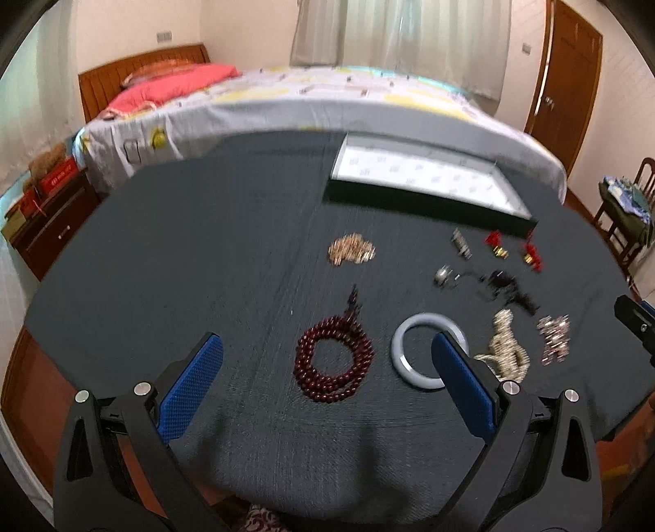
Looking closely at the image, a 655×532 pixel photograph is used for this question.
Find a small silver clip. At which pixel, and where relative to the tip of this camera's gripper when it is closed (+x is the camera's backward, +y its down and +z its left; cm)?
(461,242), offset (-14.7, -6.3, -16.4)

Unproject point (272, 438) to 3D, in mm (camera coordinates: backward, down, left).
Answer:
(-144, 122, 39)

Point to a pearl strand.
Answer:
[506,348]

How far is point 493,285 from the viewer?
0.797 ft

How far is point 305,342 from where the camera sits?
0.193 m

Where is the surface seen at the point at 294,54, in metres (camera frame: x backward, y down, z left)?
(-1.433, -1.619, 0.257)

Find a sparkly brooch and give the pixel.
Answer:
[555,336]

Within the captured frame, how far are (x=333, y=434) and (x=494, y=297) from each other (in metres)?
0.214

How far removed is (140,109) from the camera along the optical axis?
28.03 inches

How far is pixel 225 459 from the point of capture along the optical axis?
0.421ft

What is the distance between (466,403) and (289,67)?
7.241ft

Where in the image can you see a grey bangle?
[409, 352]

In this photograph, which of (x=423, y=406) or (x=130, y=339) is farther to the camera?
(x=130, y=339)

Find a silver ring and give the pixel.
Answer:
[444,276]

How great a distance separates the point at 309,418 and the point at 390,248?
193 millimetres

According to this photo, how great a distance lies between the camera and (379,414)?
0.522 ft

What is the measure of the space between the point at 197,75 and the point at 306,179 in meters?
1.302

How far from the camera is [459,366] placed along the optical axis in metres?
0.080

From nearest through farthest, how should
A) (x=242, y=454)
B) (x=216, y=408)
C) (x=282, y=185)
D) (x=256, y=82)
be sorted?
(x=242, y=454)
(x=216, y=408)
(x=282, y=185)
(x=256, y=82)

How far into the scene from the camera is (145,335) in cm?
18.9

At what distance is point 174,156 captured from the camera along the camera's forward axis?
26.83 inches

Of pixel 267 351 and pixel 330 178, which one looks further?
pixel 330 178

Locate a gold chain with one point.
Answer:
[352, 250]
